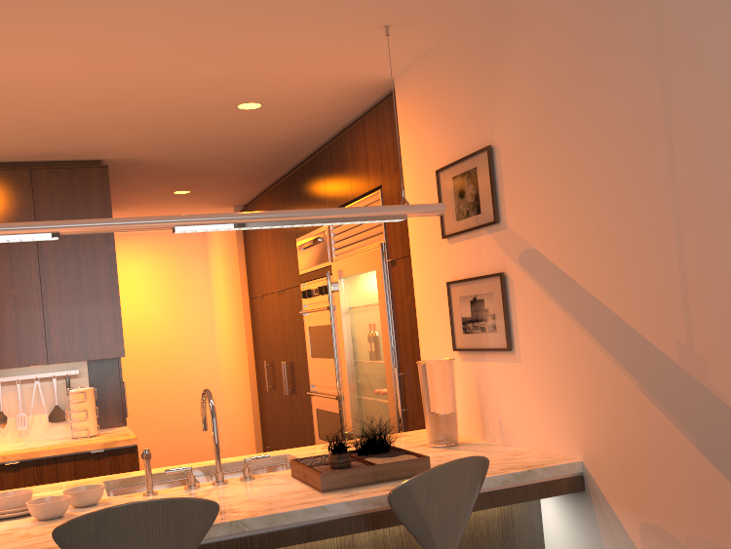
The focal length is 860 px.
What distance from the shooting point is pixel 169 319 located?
360 inches

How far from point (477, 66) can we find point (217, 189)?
3.82 meters

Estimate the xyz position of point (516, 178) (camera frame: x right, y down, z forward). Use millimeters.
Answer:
(549, -347, 3157)

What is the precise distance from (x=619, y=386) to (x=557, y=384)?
350 mm

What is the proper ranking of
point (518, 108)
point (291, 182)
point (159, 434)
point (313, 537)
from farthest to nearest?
point (159, 434) → point (291, 182) → point (518, 108) → point (313, 537)

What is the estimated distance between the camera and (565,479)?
284 cm

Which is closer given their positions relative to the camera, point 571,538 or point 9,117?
point 571,538

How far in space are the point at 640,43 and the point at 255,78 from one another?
78.0 inches

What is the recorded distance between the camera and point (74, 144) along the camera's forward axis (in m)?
4.91

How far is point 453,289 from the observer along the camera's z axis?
367 cm

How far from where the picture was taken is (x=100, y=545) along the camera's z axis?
7.17 feet

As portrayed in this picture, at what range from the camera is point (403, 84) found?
4065mm

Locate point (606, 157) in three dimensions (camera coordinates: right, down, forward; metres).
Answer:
(0.74, -0.36, 2.64)

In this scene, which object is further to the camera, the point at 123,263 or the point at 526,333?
the point at 123,263

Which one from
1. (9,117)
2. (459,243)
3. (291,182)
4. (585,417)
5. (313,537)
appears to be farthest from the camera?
(291,182)

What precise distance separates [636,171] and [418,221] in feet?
5.25

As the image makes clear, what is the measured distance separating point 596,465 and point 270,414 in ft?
15.9

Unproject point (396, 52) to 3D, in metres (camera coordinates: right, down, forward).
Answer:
(0.13, -0.96, 3.76)

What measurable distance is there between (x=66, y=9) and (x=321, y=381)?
334cm

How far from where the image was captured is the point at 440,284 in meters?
3.84

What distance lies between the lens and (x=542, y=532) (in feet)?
10.3

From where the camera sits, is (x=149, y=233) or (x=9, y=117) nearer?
(x=9, y=117)

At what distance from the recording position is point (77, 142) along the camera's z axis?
487cm
